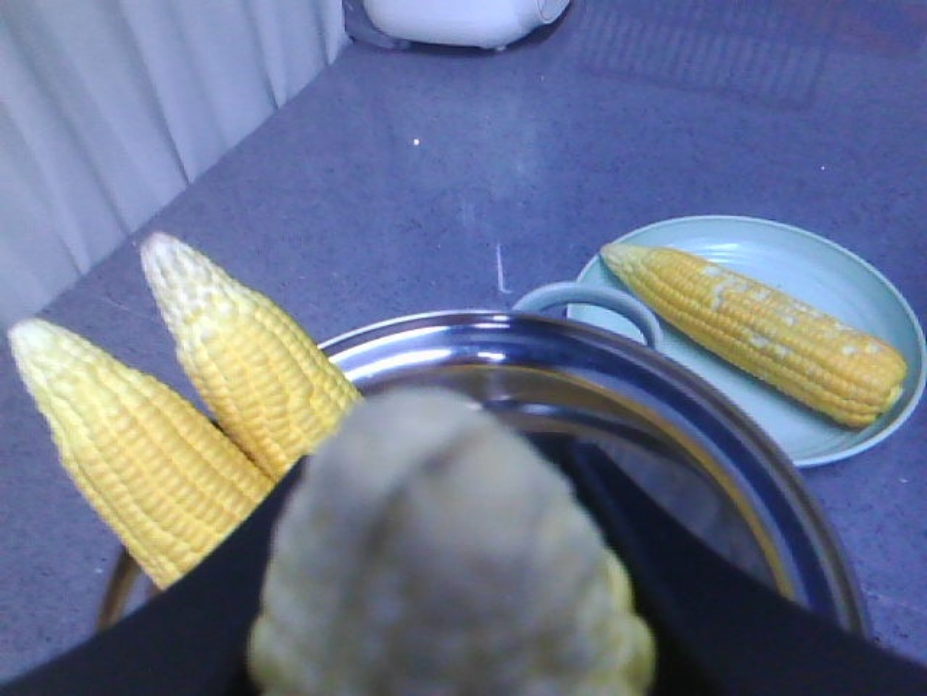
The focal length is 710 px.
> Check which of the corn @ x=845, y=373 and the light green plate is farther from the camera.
The light green plate is further away.
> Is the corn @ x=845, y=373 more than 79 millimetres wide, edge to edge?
No.
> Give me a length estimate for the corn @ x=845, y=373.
About 184 millimetres.
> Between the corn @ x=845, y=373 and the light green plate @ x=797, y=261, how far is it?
About 123 millimetres.
